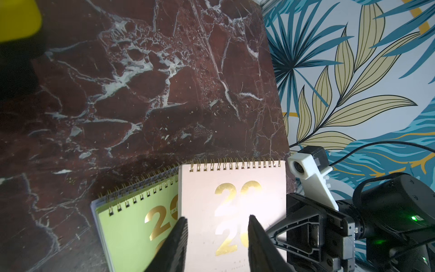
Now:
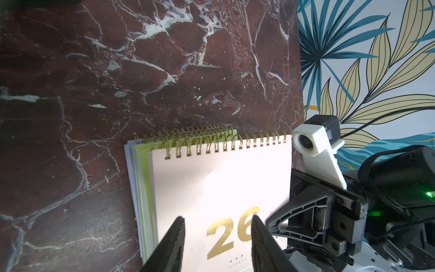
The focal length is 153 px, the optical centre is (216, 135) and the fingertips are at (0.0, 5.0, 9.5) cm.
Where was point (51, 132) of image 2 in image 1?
[18, 206]
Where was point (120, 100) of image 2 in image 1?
[85, 160]
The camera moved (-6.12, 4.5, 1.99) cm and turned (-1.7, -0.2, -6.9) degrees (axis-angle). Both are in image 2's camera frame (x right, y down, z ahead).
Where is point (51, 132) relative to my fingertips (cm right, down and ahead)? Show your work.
Match in image 1: (18, 206)
Lens distortion: small, but non-square pixels can throw off triangulation
Estimated depth ~ 14.9 cm
Right of the camera ~ -16.3 cm
Down from the camera ~ -0.3 cm
Offset = (right, down, depth) - fingertips = (-16.3, -0.3, 14.9) - (0.0, 5.0, 9.5) = (-16.3, -5.3, 5.4) cm
Would the fingertips close on that exact spot? no
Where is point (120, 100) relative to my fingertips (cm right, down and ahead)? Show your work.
Match in image 1: (85, 160)
Lens distortion: small, but non-square pixels can throw off triangulation
Estimated depth ~ 18.8 cm
Right of the camera ~ -11.9 cm
Down from the camera ~ -4.1 cm
Offset = (right, down, depth) - fingertips = (-11.9, -4.1, 18.8) - (0.0, 5.0, 9.5) = (-11.9, -9.1, 9.3) cm
Would the fingertips close on that exact spot? no
